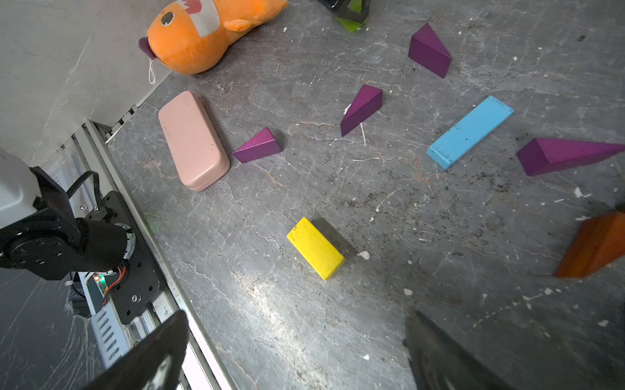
Please state the horizontal and vertical adjustment that aligns the gripper's axis with the orange plush fish. No need to be exact.
Move 7in left and 6in up.
In gripper coordinates, how is the blue bar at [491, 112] offset from the fingertips? No need to be exact.
Move 8in right, 2in up and 7in forward.
distance camera the orange plush fish
No need to be exact.
Somewhere near 13in.
left or right of the gripper, the pink case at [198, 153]?
Left, as far as I can tell.
How far does the hand need to go straight ahead to be even with the yellow brick? No need to be exact.
5in.
remaining TCP advance to the pink case? No need to be exact.
Roughly 9in.
